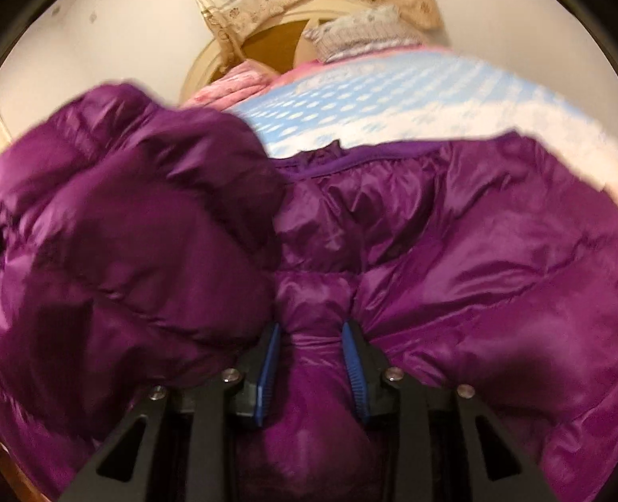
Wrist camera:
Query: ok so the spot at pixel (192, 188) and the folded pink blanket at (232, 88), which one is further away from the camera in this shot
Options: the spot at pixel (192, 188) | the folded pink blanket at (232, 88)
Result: the folded pink blanket at (232, 88)
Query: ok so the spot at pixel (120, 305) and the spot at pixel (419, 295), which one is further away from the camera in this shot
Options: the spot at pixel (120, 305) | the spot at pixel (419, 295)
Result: the spot at pixel (419, 295)
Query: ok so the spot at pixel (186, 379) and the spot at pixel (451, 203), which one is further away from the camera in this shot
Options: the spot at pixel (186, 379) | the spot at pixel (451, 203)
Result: the spot at pixel (451, 203)
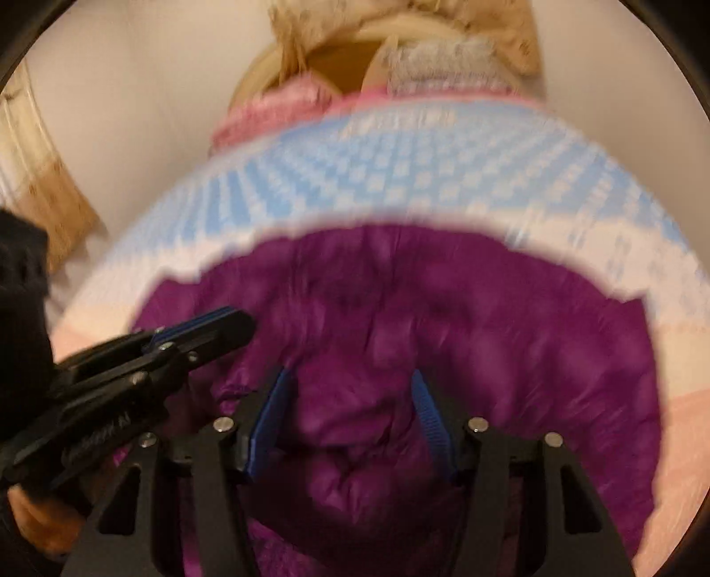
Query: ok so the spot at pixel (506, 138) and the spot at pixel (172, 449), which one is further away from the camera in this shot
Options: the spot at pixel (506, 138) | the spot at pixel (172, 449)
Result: the spot at pixel (506, 138)
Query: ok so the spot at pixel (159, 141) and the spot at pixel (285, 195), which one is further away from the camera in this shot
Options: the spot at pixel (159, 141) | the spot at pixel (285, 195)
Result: the spot at pixel (159, 141)
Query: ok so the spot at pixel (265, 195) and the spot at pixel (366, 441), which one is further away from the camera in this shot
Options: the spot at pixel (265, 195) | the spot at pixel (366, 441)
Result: the spot at pixel (265, 195)
